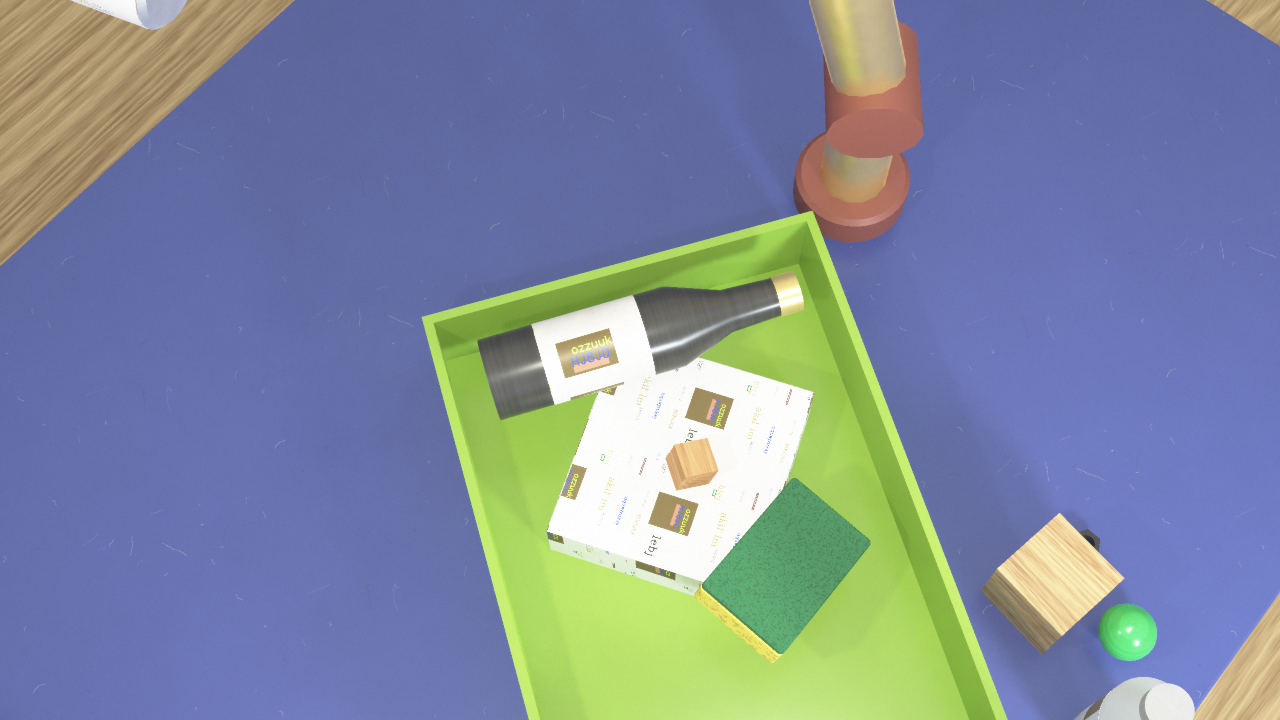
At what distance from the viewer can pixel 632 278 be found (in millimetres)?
1174

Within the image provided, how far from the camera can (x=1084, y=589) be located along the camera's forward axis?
107.6 cm

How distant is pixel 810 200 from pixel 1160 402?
0.306 meters

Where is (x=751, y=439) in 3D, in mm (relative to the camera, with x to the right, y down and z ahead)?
(80, 57, 1131)

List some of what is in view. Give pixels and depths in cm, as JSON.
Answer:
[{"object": "bottle", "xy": [624, 340], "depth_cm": 110.0}, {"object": "box", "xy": [635, 484], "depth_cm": 111.9}]

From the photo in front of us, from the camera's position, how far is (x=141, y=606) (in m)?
1.142

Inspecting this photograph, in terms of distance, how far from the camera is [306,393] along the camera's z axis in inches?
47.42

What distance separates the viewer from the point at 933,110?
4.244 ft

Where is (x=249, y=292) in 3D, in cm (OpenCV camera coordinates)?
(-30.7, -5.3, 123.8)

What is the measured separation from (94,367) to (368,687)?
0.336 meters

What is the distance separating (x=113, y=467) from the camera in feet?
3.882

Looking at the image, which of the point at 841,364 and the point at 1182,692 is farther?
the point at 841,364

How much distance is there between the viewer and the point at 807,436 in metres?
1.183

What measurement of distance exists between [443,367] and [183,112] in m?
0.360

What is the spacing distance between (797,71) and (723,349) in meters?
0.261

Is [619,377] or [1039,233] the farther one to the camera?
[1039,233]

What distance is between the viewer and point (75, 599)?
1145 mm
